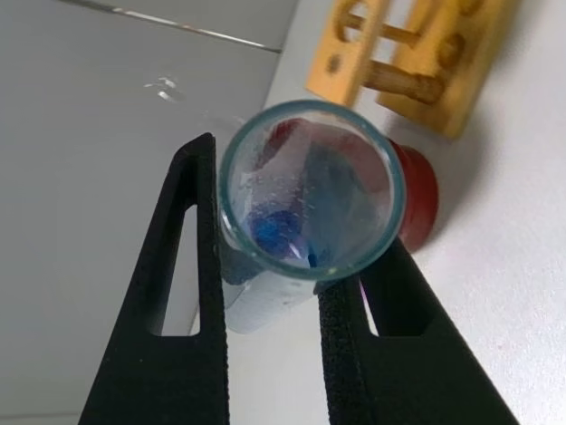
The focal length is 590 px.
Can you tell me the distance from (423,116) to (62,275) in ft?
1.155

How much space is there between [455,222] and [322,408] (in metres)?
0.174

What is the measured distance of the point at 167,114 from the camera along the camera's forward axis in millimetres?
495

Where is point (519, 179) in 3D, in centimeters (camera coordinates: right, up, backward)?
(11.9, 1.7, -31.3)

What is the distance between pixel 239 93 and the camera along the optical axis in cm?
51.7

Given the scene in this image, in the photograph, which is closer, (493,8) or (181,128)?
(493,8)

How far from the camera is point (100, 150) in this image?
18.98 inches

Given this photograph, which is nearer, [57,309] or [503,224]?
[503,224]

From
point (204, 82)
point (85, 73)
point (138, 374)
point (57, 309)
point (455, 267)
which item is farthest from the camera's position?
point (57, 309)

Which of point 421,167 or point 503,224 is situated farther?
point 421,167

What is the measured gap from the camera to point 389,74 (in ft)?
1.031

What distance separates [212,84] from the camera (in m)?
0.501

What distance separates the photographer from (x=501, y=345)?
316 millimetres

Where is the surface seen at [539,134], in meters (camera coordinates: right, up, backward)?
(0.126, 0.039, -0.305)

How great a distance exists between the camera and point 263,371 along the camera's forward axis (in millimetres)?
498

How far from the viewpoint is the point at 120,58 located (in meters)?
0.452

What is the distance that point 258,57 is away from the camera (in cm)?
50.9

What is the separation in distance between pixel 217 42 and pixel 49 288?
0.889 ft

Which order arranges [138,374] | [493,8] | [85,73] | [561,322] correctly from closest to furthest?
1. [138,374]
2. [561,322]
3. [493,8]
4. [85,73]

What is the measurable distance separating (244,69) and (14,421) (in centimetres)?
42.0

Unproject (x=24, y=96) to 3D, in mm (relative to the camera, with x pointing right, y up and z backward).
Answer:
(-202, 90, -430)

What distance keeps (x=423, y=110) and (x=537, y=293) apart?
0.385ft

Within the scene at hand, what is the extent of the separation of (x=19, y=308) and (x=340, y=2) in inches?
15.74
